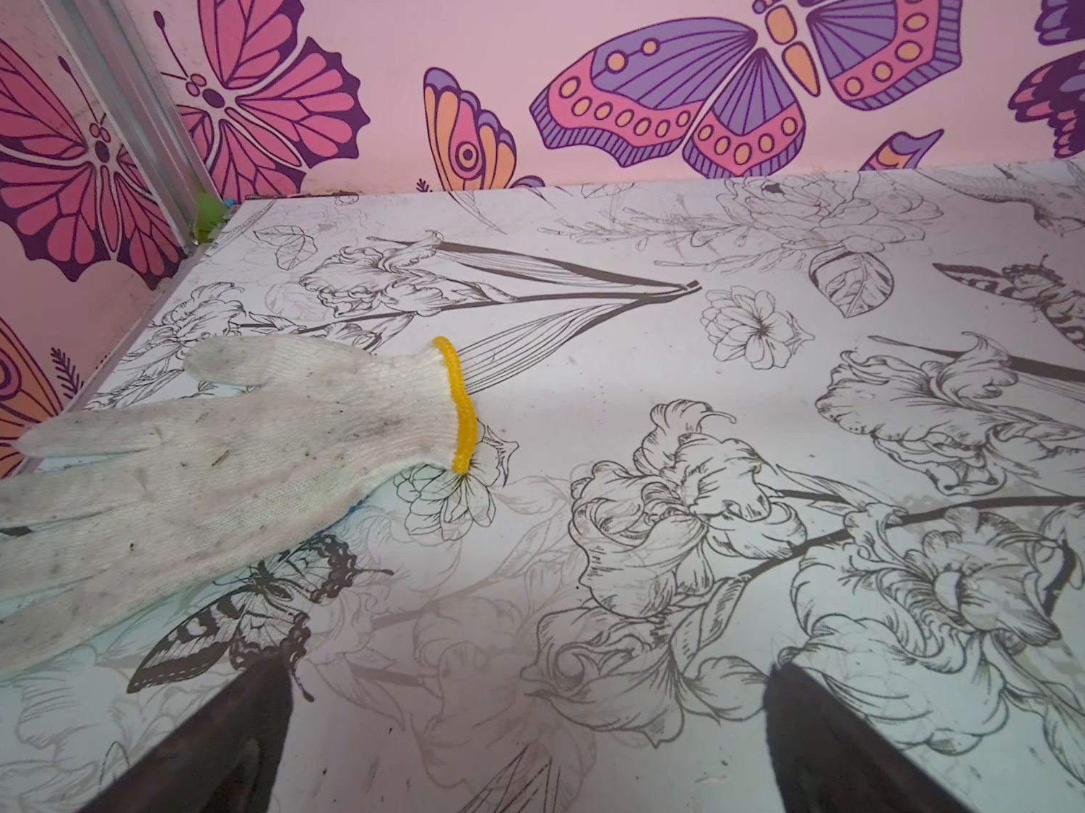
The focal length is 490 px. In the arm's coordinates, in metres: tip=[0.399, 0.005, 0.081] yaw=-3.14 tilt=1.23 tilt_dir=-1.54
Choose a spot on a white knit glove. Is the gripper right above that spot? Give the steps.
White knit glove: at (230, 475)
Where the gripper would land: (532, 774)
Error right in the picture ≈ -0.132 m
Error up in the picture ≈ 0.104 m
Picture right, in the arm's axes = (cos(yaw), sin(yaw)) = (cos(-3.14), sin(-3.14)) = (-1.000, -0.002)
Picture up, in the arm's axes = (-sin(yaw), cos(yaw)) = (0.002, -1.000)
Move = error right * picture right + error up * picture up = -0.132 * (-1.000, -0.002) + 0.104 * (0.002, -1.000) = (0.132, -0.104) m
Goal = tip + move = (0.399, 0.005) + (0.132, -0.104) = (0.531, -0.099) m
Distance to move = sqrt(0.132^2 + (-0.104)^2) = 0.168 m
Lined up (within 0.02 m)? 0.168 >= 0.02, so no
